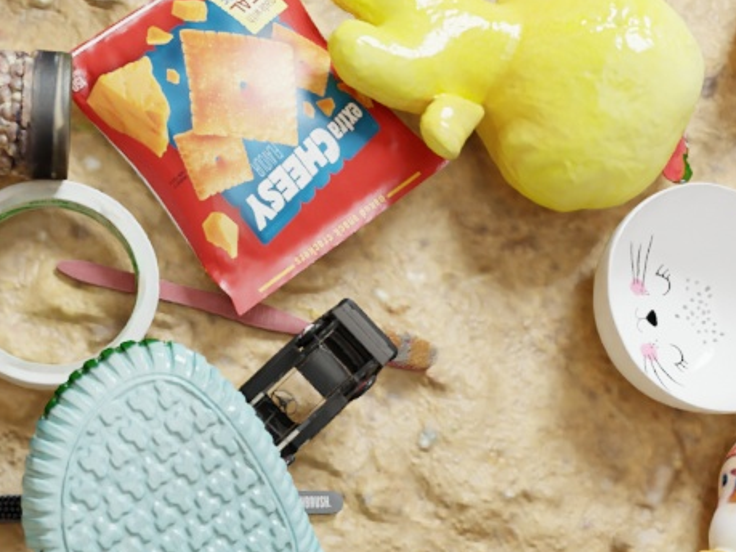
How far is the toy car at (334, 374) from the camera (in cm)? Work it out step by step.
Edge pixels: (264, 426), (376, 324)
Actual size across the view ~ 6.9 cm
Size in the image = sqrt((376 - 264)**2 + (426 - 324)**2) = 151 px
Focal length ~ 1470 px
Distance = focal length * actual size / size in the image = 1470 * 6.9 / 151 = 67.2 cm
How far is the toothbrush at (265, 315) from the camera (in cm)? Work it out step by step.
Edge pixels: (58, 265), (434, 359)
Actual size across the view ~ 18.0 cm
Size in the image = sqrt((434 - 58)**2 + (359 - 265)**2) = 388 px
Distance = focal length * actual size / size in the image = 1470 * 18.0 / 388 = 68.2 cm
